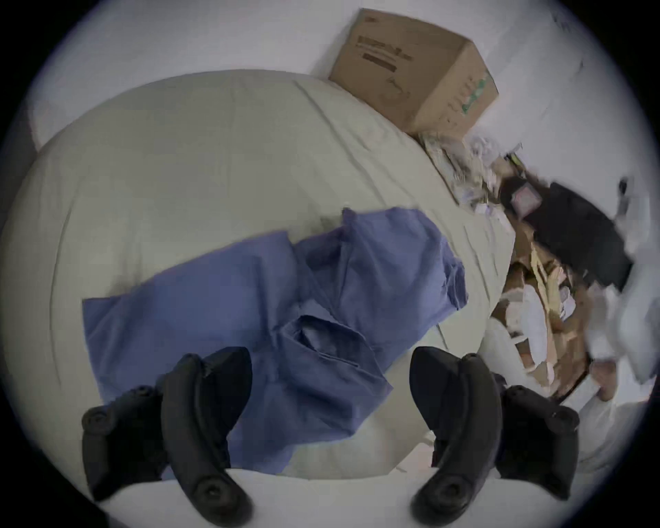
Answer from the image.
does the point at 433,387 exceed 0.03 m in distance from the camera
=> Yes
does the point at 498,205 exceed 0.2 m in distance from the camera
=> Yes
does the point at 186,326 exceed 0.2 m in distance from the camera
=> No
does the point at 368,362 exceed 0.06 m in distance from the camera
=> Yes
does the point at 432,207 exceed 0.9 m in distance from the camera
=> No
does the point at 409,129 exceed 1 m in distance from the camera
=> No
